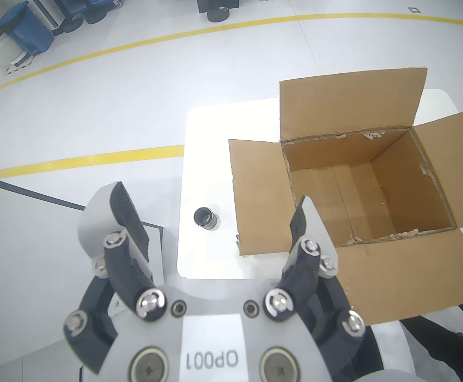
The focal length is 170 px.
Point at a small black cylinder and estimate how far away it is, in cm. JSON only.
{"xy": [205, 218], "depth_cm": 44.3}
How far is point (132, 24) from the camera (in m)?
2.052
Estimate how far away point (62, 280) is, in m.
0.419
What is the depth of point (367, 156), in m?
0.471
